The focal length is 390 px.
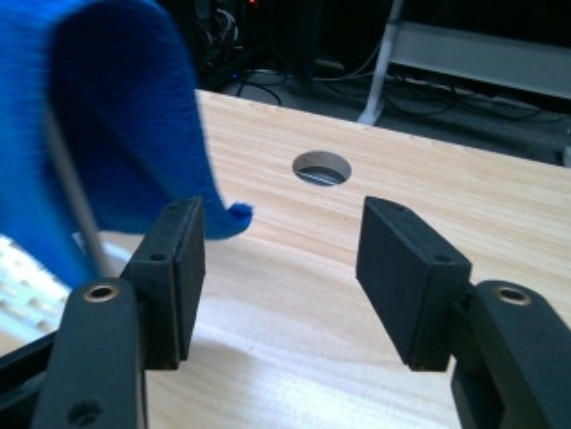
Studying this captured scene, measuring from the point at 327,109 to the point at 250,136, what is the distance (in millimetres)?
1392

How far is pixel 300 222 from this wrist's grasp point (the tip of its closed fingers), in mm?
174

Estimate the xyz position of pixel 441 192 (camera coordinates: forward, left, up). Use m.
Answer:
(0.322, -0.124, 0.018)

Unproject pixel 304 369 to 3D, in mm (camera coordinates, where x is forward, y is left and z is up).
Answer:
(207, -9, -82)

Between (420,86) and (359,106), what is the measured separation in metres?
0.367

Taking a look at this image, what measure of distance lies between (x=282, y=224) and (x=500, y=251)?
0.496ft

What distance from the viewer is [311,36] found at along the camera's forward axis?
1.421m

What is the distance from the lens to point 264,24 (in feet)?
6.135

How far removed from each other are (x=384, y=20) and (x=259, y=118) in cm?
157.1

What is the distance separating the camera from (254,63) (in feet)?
6.227

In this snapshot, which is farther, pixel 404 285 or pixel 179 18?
pixel 179 18

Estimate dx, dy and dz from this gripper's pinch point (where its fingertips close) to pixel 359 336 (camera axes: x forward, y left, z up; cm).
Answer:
(11.1, -4.3, -6.3)

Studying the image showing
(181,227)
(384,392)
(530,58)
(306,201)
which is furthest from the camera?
(530,58)

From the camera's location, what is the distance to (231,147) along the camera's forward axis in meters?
0.350

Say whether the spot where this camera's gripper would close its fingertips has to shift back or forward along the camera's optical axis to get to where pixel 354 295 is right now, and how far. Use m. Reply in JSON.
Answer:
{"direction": "forward", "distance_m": 0.131}

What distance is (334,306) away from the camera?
0.237 m

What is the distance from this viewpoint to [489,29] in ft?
5.262

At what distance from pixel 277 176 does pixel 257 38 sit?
1.769m

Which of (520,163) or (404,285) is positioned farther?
(520,163)

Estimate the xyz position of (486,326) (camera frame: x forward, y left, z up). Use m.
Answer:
(0.066, -0.033, -0.018)

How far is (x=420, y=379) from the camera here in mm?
209

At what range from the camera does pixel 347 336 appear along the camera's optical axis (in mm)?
223

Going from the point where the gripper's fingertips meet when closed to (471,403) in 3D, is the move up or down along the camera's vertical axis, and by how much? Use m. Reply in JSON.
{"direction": "down", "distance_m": 0.025}

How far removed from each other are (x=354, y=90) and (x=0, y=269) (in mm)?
1789

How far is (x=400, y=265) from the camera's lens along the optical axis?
0.085 meters

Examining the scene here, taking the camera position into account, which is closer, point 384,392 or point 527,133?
point 384,392

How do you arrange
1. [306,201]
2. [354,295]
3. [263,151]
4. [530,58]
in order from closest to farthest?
[354,295], [306,201], [263,151], [530,58]
